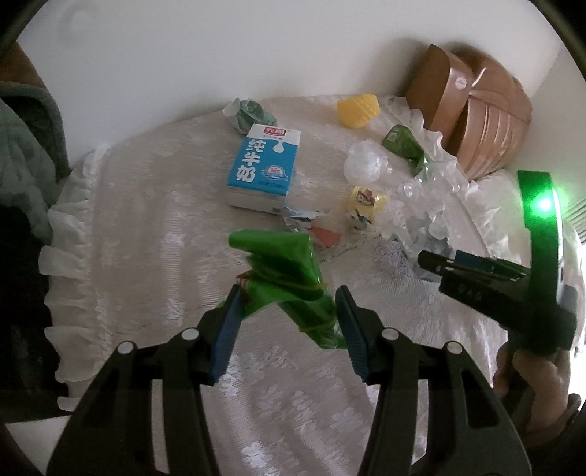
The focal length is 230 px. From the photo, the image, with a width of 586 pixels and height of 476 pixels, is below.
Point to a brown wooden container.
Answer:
(471,110)

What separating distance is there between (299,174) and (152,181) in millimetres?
196

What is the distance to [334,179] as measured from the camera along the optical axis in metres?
0.288

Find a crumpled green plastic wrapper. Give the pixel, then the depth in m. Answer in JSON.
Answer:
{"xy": [282, 270], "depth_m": 0.113}

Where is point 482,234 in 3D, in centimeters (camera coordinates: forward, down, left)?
(28.1, -0.7, -33.2)

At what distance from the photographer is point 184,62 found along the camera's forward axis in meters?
0.227

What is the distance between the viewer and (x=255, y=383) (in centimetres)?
17.8

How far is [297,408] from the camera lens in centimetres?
17.1

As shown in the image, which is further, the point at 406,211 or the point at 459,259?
the point at 406,211

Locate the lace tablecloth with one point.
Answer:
(147, 220)

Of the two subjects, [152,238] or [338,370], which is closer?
[338,370]

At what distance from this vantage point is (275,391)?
17.7 centimetres

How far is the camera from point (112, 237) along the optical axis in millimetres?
216

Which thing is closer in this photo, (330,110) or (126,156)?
(126,156)

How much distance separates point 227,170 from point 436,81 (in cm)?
45.5

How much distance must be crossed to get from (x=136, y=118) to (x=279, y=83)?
0.250 metres

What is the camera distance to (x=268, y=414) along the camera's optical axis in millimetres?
165

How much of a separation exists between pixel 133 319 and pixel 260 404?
15.4 cm

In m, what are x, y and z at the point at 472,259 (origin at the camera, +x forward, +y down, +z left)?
(0.178, 0.021, -0.193)

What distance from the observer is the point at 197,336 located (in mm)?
74
